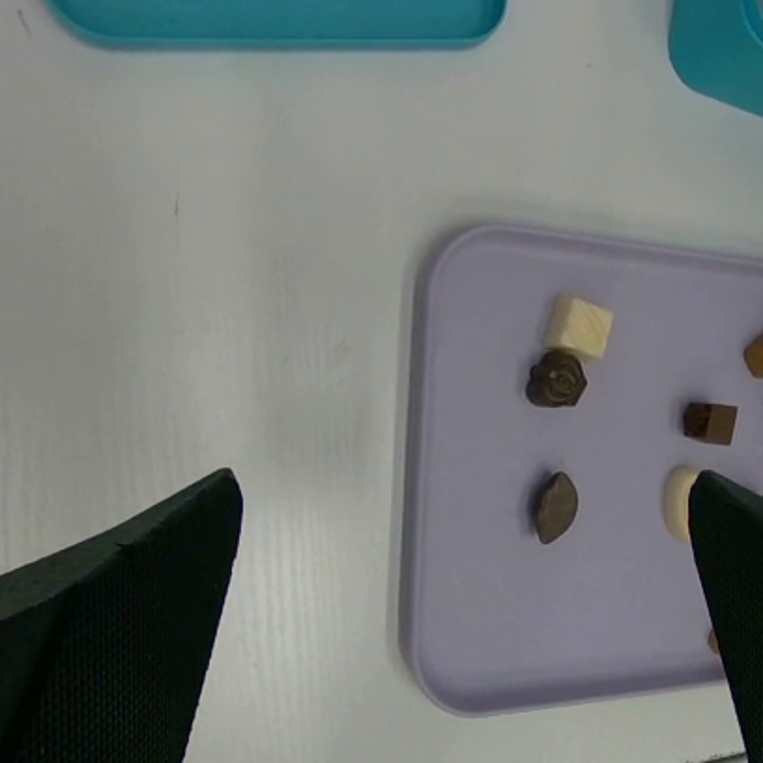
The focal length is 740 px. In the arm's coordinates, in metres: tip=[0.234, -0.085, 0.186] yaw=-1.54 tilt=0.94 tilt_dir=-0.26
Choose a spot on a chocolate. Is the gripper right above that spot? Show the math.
Chocolate: pixel (556, 386)
Spot straight below the gripper: (318, 452)
Gap right in the image ~ 0.102 m
Gap up in the image ~ 0.029 m
Image right, in the arm's axes = (cos(yaw), sin(yaw)) = (cos(-1.54), sin(-1.54)) = (0.031, -1.000)
Image up, in the arm's axes = (-sin(yaw), cos(yaw)) = (1.000, 0.031)
Move = gap right * image right + gap up * image up = 0.102 * (0.031, -1.000) + 0.029 * (1.000, 0.031) = (0.032, -0.101) m
New position = tip + move = (0.234, -0.085) + (0.032, -0.101) = (0.266, -0.186) m
Length of the move = sqrt(0.032**2 + (-0.101)**2) = 0.106 m
Lined up (within 0.02 m)? 0.106 >= 0.02, so no
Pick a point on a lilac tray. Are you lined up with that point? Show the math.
Lilac tray: pixel (513, 623)
Spot straight below the gripper: (318, 452)
Gap right in the image ~ 0.091 m
Gap up in the image ~ -0.082 m
Image right, in the arm's axes = (cos(yaw), sin(yaw)) = (cos(-1.54), sin(-1.54)) = (0.031, -1.000)
Image up, in the arm's axes = (-sin(yaw), cos(yaw)) = (1.000, 0.031)
Move = gap right * image right + gap up * image up = 0.091 * (0.031, -1.000) + (-0.082) * (1.000, 0.031) = (-0.079, -0.094) m
New position = tip + move = (0.234, -0.085) + (-0.079, -0.094) = (0.155, -0.179) m
Length of the move = sqrt((-0.079)**2 + (-0.094)**2) = 0.123 m
Lined up (within 0.02 m)? 0.123 >= 0.02, so no
